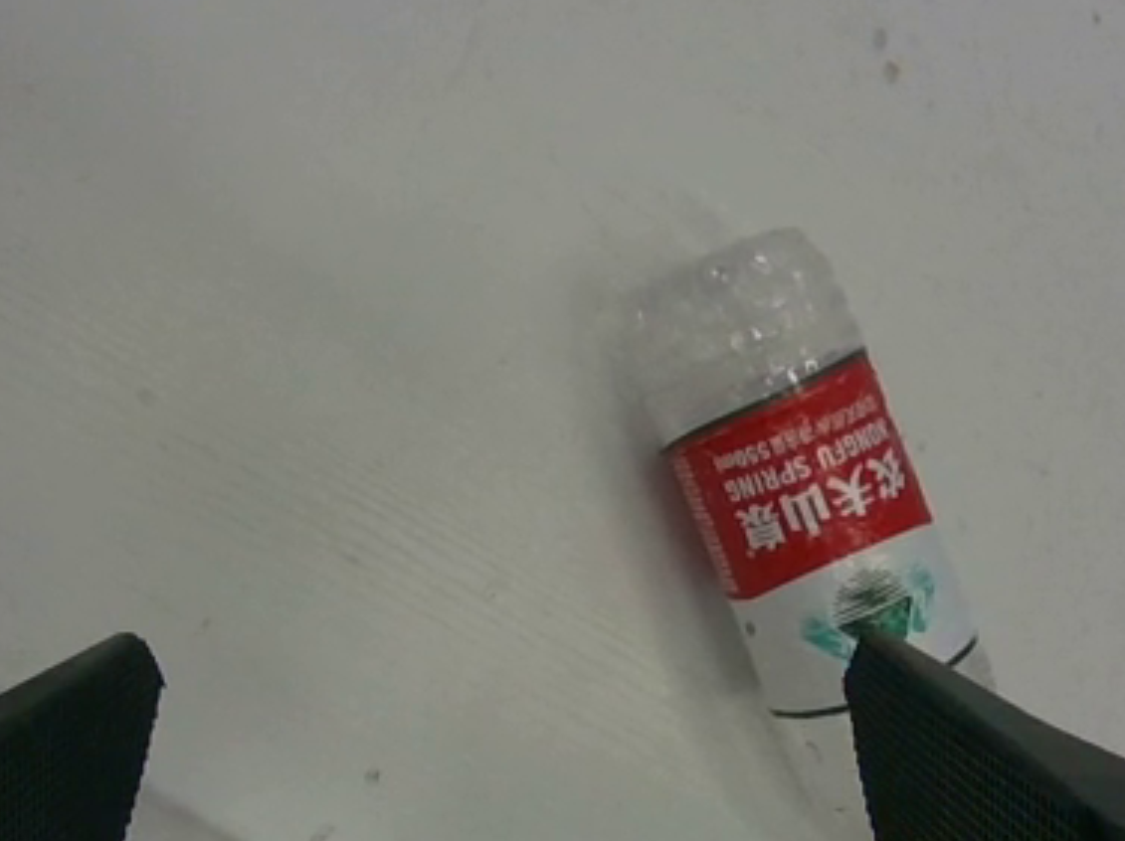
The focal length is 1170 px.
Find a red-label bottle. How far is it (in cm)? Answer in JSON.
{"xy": [801, 499], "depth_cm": 30.4}
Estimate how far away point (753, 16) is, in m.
0.37
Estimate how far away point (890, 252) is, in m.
0.39
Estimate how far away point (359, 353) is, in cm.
32.3
